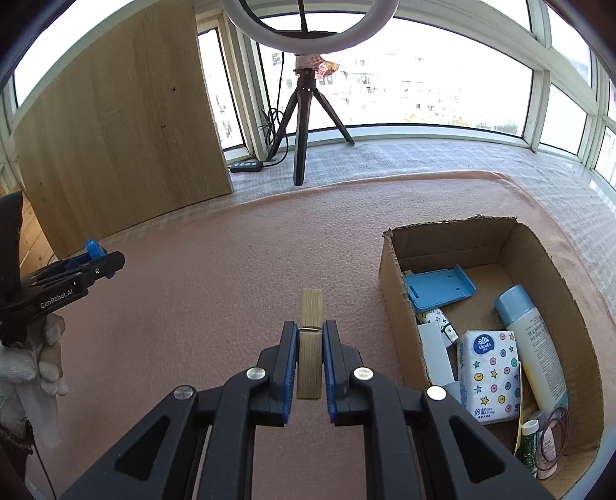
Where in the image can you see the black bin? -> Black bin not found
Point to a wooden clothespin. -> <310, 339>
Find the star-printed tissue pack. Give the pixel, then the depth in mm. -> <491, 375>, 120 millimeters
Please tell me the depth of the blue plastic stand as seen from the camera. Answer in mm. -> 191 millimeters
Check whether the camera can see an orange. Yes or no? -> No
